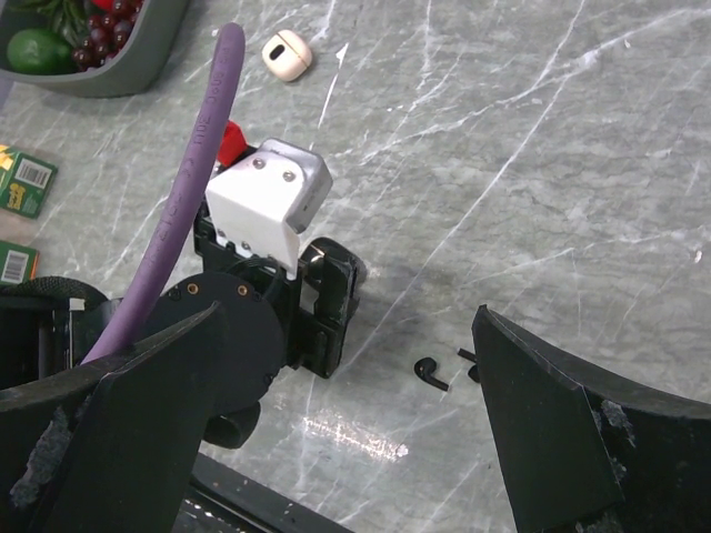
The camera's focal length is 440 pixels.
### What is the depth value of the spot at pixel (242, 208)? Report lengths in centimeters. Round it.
23 cm

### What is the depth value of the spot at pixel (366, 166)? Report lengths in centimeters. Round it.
41 cm

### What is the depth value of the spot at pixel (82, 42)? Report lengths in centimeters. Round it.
52 cm

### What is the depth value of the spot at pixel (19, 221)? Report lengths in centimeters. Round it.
55 cm

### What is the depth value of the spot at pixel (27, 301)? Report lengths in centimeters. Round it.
19 cm

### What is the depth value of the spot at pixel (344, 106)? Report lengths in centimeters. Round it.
44 cm

